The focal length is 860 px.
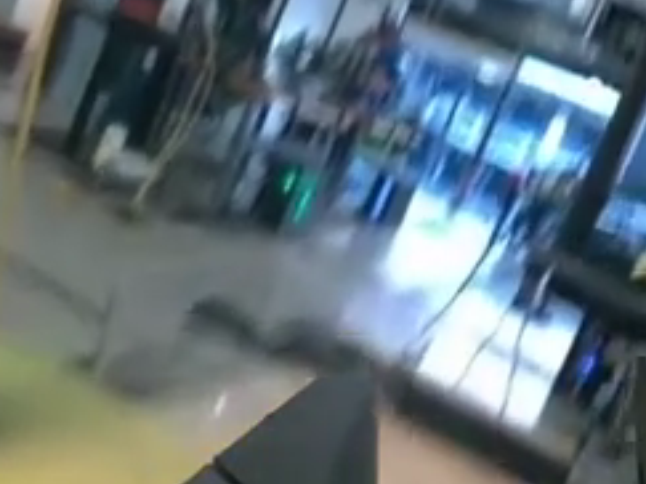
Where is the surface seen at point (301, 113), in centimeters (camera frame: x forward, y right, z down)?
(510.4, -10.8, -75.8)

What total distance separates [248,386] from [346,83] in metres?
4.50

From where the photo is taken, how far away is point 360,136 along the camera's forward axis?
5.10 m

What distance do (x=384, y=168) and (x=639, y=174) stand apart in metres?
3.87

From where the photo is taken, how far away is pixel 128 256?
3.98 m

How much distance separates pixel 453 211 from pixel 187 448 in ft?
15.13

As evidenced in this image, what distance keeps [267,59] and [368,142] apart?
752 millimetres

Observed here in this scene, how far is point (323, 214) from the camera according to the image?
5.15 meters

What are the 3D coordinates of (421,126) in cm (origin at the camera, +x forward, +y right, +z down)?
(500.0, 58.8, -67.6)

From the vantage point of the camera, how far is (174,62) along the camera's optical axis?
4.98m

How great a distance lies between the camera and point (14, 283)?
3.16m

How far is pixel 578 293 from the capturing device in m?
1.24

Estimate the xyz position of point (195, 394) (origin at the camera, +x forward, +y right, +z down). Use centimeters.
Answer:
(65.5, -9.2, 11.3)

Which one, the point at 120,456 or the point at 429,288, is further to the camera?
the point at 429,288

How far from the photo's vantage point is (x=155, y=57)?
4969mm

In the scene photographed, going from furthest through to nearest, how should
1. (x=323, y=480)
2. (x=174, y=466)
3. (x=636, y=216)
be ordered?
(x=636, y=216)
(x=174, y=466)
(x=323, y=480)

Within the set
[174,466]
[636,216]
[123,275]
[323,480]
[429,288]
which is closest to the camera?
[323,480]

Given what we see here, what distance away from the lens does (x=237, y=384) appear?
0.71 metres

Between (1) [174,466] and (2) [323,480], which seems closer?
(2) [323,480]

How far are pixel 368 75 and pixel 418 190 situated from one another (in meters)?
0.74

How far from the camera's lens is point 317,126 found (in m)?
5.11

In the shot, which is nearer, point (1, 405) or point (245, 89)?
point (1, 405)

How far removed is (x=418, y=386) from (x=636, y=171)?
54.6 cm
